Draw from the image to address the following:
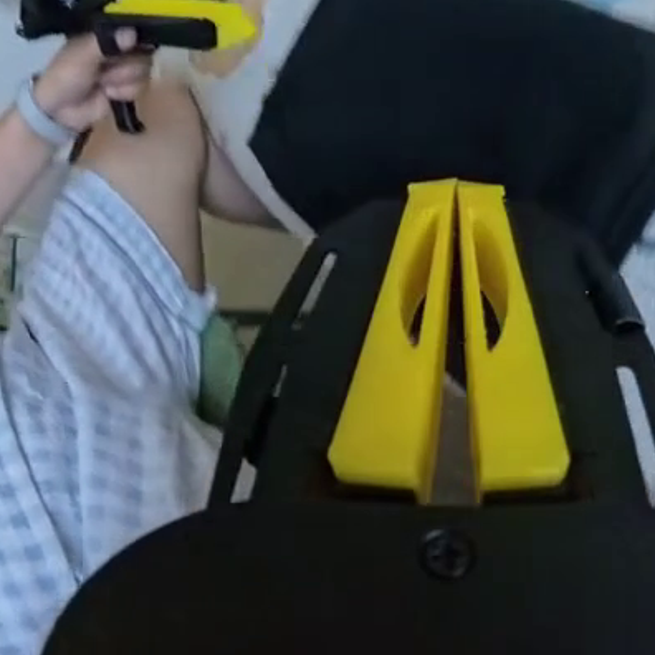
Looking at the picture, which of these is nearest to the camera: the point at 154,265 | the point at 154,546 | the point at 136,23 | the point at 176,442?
the point at 154,546

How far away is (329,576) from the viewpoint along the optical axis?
0.054m

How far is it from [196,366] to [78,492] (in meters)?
0.166

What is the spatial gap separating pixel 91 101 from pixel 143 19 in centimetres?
10.9

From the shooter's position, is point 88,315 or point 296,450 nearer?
point 296,450

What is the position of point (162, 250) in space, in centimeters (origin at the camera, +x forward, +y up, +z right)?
(46.7, 7.0, -16.9)

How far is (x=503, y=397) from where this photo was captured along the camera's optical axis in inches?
2.73

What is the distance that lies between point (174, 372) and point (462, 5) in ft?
1.212

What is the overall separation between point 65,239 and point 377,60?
1.200 feet

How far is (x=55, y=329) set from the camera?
0.393 m

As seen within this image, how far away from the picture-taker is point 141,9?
0.278 m

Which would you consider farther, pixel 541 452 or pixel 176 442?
pixel 176 442

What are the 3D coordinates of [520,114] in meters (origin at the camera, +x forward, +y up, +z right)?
(0.200, 0.104, 0.094)

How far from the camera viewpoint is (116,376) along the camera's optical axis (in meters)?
0.387

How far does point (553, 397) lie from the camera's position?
0.220 feet

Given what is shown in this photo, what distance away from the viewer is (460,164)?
0.747 ft

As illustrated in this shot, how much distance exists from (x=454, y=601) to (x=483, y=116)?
229 millimetres

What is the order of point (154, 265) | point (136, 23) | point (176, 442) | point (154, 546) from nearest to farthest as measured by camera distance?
point (154, 546) → point (136, 23) → point (176, 442) → point (154, 265)

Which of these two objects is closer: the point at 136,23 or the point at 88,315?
the point at 136,23

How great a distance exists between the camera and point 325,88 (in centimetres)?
31.3

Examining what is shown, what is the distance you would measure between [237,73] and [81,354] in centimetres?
31.0

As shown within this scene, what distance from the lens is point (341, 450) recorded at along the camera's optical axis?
7.0 centimetres

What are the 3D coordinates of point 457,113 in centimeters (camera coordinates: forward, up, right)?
(22.8, 11.6, 6.9)
